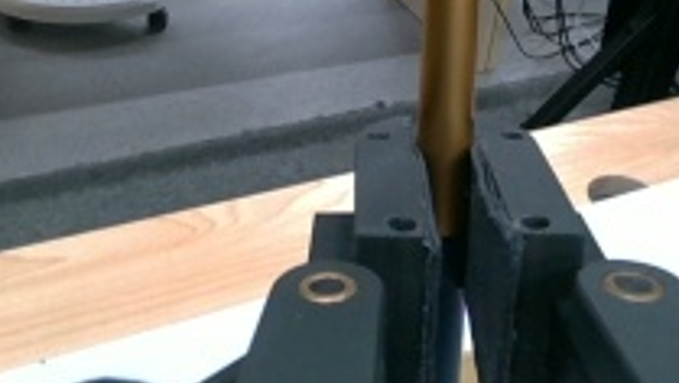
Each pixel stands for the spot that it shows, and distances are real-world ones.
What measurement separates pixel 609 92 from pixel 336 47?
2.347 ft

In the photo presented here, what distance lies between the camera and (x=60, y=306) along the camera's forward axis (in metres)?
0.36

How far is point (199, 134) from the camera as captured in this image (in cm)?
145.1

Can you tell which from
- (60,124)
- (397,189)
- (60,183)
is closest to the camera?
(397,189)

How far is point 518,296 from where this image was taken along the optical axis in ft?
0.25

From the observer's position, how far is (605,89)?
178.8 centimetres

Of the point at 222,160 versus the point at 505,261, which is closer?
the point at 505,261

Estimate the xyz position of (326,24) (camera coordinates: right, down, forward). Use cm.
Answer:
(-3.3, -44.9, 186.4)

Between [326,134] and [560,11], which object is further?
[560,11]

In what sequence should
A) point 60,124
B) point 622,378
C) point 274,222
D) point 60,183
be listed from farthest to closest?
point 60,124 > point 60,183 > point 274,222 > point 622,378

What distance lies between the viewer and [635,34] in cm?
140.9

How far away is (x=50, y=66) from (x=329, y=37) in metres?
0.67

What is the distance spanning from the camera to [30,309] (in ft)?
1.17

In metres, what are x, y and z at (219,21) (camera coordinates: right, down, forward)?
(-0.314, -0.449, 1.839)

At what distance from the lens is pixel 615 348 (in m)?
0.06

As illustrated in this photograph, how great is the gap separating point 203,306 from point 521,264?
0.30 metres

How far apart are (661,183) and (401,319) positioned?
43.3 centimetres

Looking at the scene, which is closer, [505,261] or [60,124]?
[505,261]

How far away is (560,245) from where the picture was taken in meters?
0.07

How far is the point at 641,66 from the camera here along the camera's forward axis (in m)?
1.46

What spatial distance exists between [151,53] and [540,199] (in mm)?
1711

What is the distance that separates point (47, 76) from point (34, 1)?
18.3 cm

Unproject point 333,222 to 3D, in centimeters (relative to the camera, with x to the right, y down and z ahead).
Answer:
(-0.1, 0.4, 9.2)
